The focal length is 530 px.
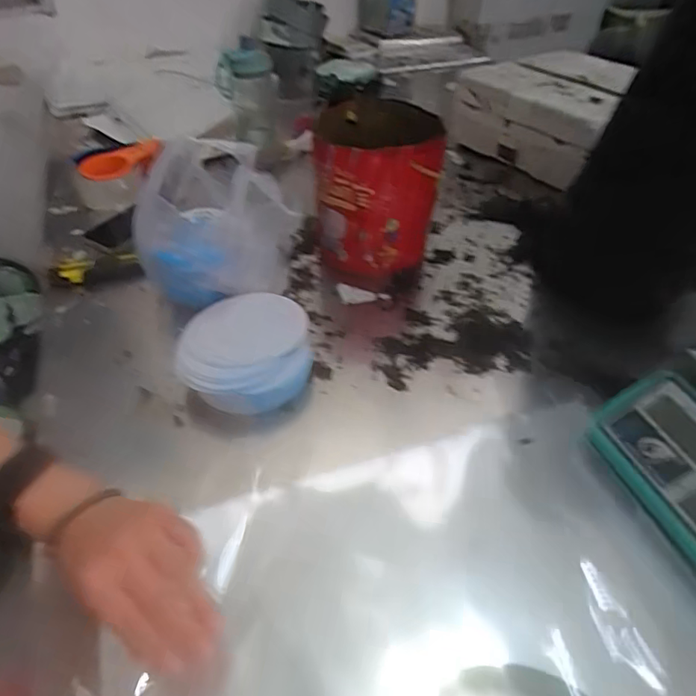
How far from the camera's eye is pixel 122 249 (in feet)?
2.429

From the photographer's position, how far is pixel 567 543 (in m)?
0.493

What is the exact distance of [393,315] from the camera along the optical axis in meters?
0.679

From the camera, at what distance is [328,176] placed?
2.161ft

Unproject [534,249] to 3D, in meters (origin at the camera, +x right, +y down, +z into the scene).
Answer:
(0.275, -0.145, 0.783)

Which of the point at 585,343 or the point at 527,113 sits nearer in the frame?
the point at 585,343

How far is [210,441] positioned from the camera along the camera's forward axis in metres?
0.544

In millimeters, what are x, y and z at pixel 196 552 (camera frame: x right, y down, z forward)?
(-104, 140, 365)

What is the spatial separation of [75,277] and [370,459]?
1.538 ft

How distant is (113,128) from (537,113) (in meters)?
0.785

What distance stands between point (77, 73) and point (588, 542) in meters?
1.420

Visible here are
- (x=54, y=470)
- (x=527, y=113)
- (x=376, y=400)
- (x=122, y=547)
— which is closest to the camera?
(x=122, y=547)

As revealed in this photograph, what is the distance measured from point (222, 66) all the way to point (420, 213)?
37.2 cm

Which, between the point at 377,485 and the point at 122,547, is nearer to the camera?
the point at 122,547

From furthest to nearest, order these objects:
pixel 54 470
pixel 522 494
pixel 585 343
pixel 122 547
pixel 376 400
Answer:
pixel 585 343
pixel 376 400
pixel 522 494
pixel 54 470
pixel 122 547

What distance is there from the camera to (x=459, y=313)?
69.4 centimetres

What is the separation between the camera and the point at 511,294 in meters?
0.719

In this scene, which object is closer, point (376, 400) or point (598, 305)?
point (376, 400)

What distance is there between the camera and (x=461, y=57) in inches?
52.88

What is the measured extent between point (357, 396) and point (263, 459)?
0.125 meters

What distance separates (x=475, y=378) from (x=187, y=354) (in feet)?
1.059

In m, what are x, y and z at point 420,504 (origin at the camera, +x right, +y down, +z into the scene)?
(0.071, 0.154, 0.522)

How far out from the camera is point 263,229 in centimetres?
61.8
